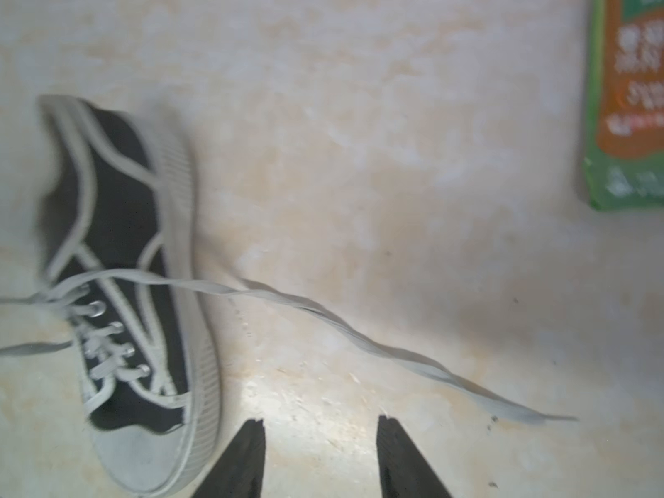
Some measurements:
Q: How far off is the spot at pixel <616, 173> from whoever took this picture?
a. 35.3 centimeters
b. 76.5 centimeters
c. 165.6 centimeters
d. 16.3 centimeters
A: d
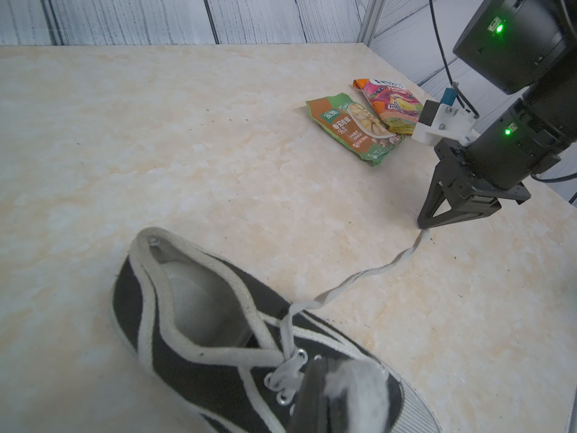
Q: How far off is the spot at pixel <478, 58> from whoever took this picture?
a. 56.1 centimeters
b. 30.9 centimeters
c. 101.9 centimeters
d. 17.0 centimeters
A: d
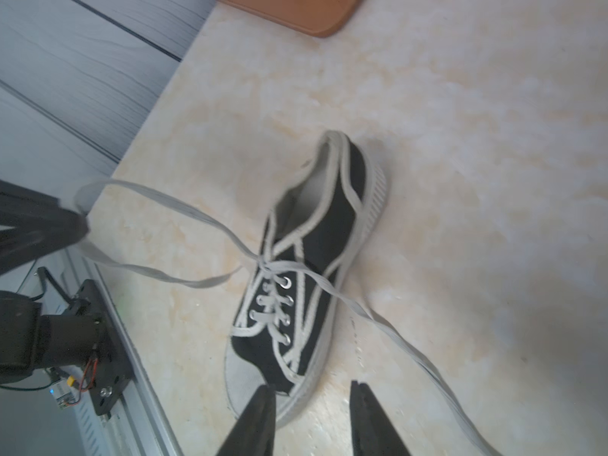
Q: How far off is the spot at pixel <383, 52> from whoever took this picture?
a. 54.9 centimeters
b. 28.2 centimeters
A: b
